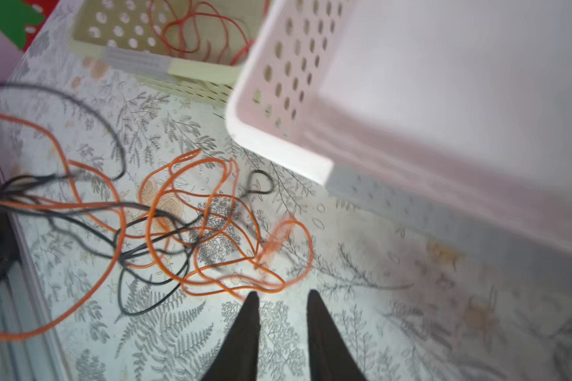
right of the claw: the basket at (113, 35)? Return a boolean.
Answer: False
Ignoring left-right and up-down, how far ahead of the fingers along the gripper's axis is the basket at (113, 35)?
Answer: That'd be 20.6 centimeters.
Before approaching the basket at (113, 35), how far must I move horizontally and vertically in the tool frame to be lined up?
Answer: It's 17.1 centimeters left and 10.6 centimeters up in the gripper's frame.
